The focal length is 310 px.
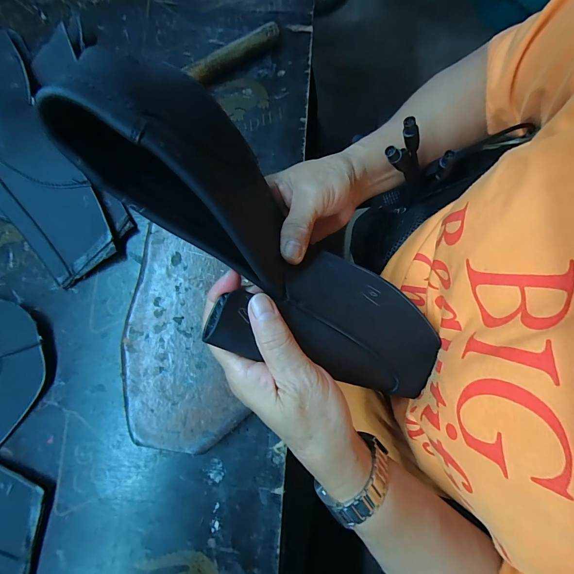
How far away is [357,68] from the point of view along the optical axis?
1.251 meters

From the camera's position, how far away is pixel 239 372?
18.8cm

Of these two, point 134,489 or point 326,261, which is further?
point 134,489

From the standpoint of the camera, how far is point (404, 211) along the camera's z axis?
0.347 meters

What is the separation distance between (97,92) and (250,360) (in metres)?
0.155

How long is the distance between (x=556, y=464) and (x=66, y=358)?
0.381m

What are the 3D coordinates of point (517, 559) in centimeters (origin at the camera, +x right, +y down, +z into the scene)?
(13.0, 15.4, 17.4)

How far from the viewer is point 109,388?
11.95 inches

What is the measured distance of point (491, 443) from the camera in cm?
16.9

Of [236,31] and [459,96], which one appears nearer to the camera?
[459,96]

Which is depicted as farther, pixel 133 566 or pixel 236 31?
pixel 236 31

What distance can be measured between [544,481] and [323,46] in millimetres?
1530

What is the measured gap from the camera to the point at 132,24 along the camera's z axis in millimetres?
383

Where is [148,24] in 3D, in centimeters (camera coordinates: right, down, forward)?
(-17.1, -32.6, 38.2)

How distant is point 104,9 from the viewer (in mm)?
390

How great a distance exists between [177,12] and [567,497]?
0.578m

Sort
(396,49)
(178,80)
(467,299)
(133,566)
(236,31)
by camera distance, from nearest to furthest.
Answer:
(178,80) < (467,299) < (133,566) < (236,31) < (396,49)

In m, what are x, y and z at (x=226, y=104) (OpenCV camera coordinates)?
(-0.073, -0.220, 0.371)

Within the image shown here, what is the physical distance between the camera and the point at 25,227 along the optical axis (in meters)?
0.318

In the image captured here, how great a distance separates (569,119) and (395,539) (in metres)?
0.280

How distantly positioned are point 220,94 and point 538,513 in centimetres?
45.7

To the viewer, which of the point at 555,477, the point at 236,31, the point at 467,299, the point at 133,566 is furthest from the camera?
the point at 236,31

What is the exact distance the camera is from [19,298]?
320 millimetres
